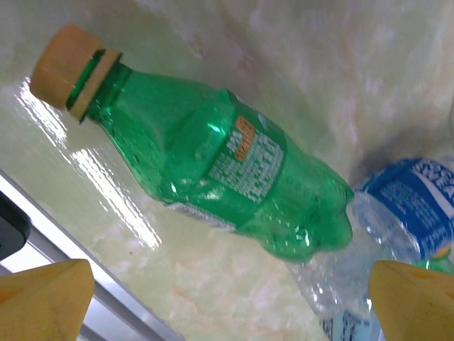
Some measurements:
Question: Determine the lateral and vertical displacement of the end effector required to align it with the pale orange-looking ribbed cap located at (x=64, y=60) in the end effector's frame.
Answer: The move is 0.058 m left and 0.059 m up.

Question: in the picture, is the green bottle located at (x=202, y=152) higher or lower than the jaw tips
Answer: In the picture, the green bottle located at (x=202, y=152) appears higher than the jaw tips.

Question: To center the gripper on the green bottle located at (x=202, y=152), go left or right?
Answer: That's left.

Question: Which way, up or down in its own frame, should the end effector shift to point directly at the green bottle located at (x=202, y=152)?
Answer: For pointing at the green bottle located at (x=202, y=152), the required vertical shift in gripper coordinates is up.

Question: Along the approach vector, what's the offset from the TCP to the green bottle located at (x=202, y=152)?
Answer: About 0.025 m along the axis.

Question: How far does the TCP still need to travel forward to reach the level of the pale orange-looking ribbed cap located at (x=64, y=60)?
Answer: About 0.031 m.

